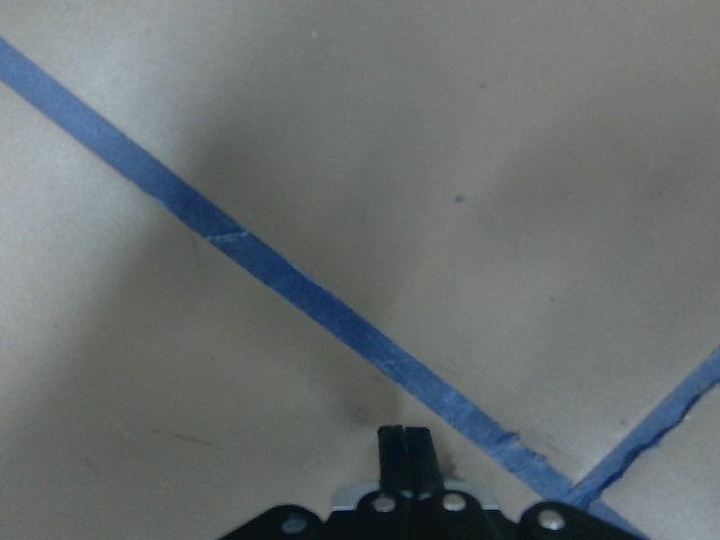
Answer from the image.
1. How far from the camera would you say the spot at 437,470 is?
13.0 centimeters
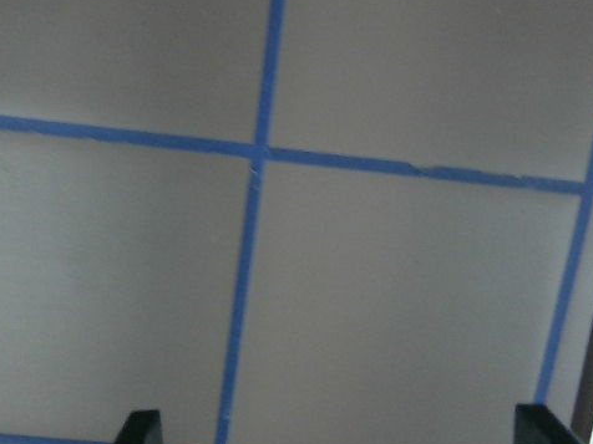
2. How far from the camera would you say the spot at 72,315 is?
42.2 centimeters
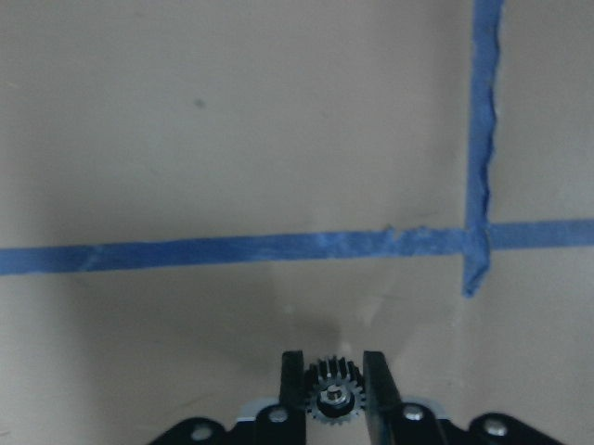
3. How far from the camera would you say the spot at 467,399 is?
17.2 centimeters
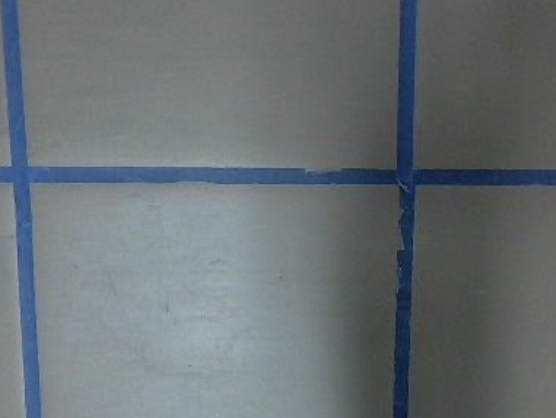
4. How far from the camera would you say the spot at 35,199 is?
43.5 centimeters
